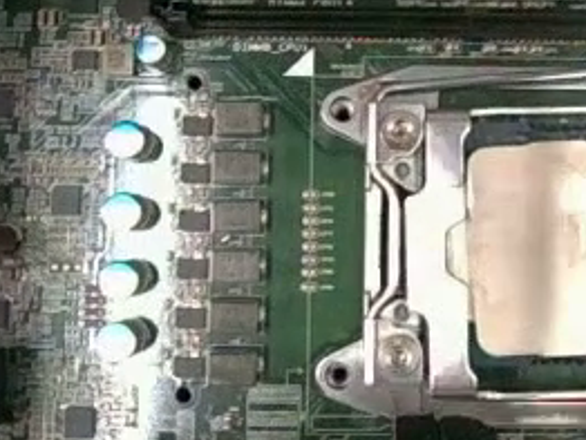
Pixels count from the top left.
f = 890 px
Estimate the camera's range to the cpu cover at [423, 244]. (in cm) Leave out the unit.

18.3

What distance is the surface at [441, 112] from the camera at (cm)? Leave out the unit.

18.3

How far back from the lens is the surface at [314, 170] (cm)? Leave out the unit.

19.2

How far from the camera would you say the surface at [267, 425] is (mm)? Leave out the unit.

192

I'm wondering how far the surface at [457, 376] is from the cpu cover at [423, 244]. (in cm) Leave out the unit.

2.7

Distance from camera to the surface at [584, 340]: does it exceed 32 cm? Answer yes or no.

no

